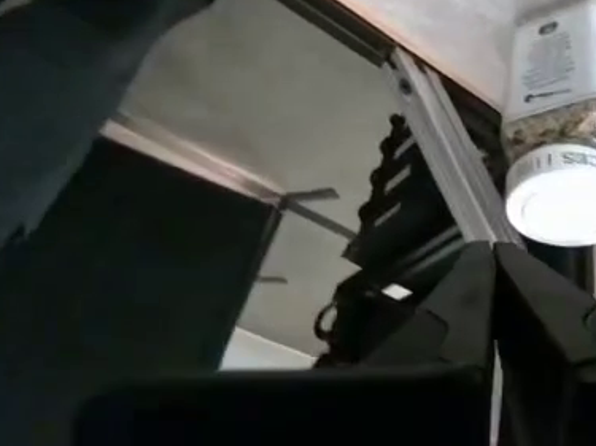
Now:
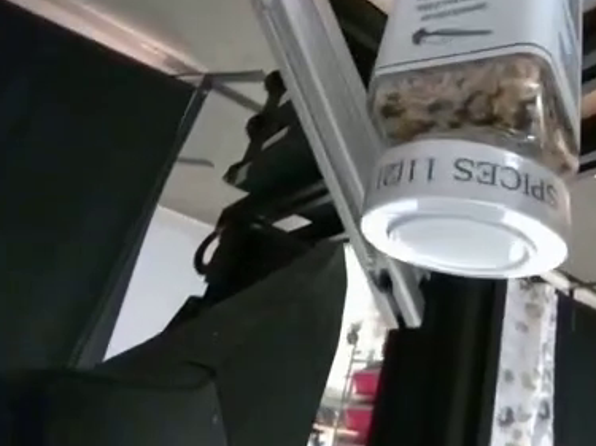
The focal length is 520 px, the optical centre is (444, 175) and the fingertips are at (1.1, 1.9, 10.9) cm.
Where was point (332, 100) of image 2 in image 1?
[458, 158]
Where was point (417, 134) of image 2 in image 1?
[534, 148]
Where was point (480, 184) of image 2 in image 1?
[579, 164]
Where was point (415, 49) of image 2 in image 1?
[527, 105]
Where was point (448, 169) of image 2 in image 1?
[560, 158]
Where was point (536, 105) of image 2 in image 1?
out of view
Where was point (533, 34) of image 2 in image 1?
out of view
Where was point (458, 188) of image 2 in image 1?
[567, 167]
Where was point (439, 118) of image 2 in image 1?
[547, 138]
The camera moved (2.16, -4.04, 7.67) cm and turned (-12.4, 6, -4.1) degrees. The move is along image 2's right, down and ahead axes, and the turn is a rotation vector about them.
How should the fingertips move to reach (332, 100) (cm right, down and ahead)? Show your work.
Match in image 1: (458, 158)
Lens distortion: small
With the camera's turn undone = (458, 158) rotated by (12.4, -6, 4.1) degrees = (408, 42)
Parallax in x = 408 - 332 = 76 px
Pixels from centre = 408 - 444 = -36 px
Depth = (focal length × move right - pixels from centre × move ahead) / parallax = (520 × 2.16 - (-36) × 7.67) / 76 = (1123.2 - (-276.12)) / 76 = 1399.32 / 76 = 18.4 cm
Right of the camera = (x - centre x) × depth / focal length = (332 - 444) × 18.4 / 520 = -4.0 cm
Down from the camera = (y - centre y) × depth / focal length = (100 - 175) × 18.4 / 520 = -2.7 cm
From the fingertips = (right, down, depth) - fingertips = (-4.0, -2.7, 18.4) - (1.1, 1.9, 10.9) = (-5.1, -4.6, 7.5) cm
Is that point where the fingertips would close? no
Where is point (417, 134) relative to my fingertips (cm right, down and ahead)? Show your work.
Match in image 1: (534, 148)
Lens distortion: small
With the camera's turn undone = (534, 148) rotated by (12.4, -6, 4.1) degrees = (486, 38)
Parallax in y = 38 - 134 = -96 px
Pixels from centre = 38 - 175 = -137 px
Depth = (focal length × move down - pixels from centre × move ahead) / parallax = (520 × (-4.04) - (-137) × 7.67) / (-96) = (-2100.8 - (-1050.79)) / (-96) = -1050.01 / (-96) = 10.9 cm
Right of the camera = (x - centre x) × depth / focal length = (417 - 444) × 10.9 / 520 = -0.6 cm
Down from the camera = (y - centre y) × depth / focal length = (134 - 175) × 10.9 / 520 = -0.9 cm
From the fingertips = (right, down, depth) - fingertips = (-0.6, -0.9, 10.9) - (1.1, 1.9, 10.9) = (-1.7, -2.8, 0.0) cm
Is that point where the fingertips would close? no
